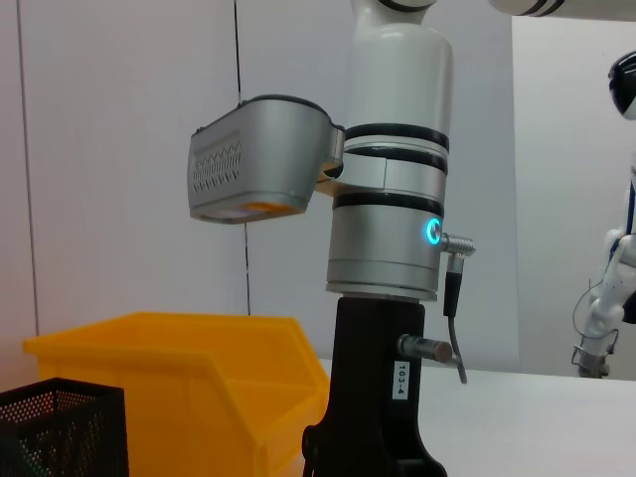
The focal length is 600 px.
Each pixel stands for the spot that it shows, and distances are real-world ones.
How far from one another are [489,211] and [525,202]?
1.534m

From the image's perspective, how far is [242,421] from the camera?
16.38 inches

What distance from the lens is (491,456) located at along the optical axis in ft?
1.669

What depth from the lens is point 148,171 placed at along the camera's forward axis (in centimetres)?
74.1

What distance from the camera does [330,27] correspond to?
88.6 centimetres

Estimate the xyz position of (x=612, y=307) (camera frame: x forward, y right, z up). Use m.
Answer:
(1.799, 0.885, -0.196)

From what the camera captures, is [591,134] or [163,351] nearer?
[163,351]

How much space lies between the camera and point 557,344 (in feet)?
7.295

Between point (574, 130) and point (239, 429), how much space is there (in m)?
2.087

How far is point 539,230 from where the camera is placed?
222.8 centimetres

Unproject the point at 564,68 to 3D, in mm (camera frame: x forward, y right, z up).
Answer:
(2193, 908, 622)

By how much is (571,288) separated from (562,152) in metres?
0.491

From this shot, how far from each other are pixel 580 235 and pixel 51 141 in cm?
199.1

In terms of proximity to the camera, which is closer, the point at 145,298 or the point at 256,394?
the point at 256,394

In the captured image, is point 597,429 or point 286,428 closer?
point 286,428

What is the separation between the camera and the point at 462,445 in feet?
1.748

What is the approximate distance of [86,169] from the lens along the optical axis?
647 mm

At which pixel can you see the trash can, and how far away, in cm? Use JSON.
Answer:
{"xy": [189, 387], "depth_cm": 43.4}
